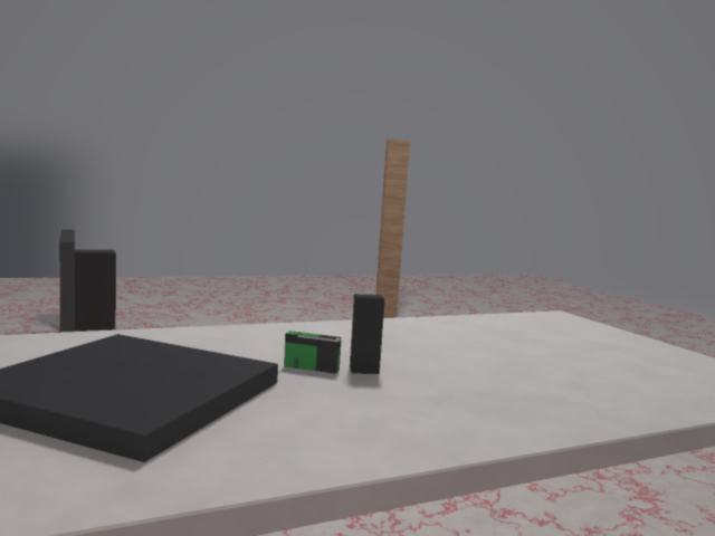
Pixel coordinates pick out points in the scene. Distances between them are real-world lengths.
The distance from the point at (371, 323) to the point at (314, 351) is 8.3 centimetres.
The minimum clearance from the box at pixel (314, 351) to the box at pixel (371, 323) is 1.4 centimetres.
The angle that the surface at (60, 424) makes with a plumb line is 0 deg.
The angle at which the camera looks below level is 8 deg.
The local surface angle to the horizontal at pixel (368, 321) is 90 deg.
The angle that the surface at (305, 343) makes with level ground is 90 deg.
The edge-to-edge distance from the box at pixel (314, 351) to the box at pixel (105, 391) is 6.1 centimetres.
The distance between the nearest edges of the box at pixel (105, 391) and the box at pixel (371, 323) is 10.4 centimetres.
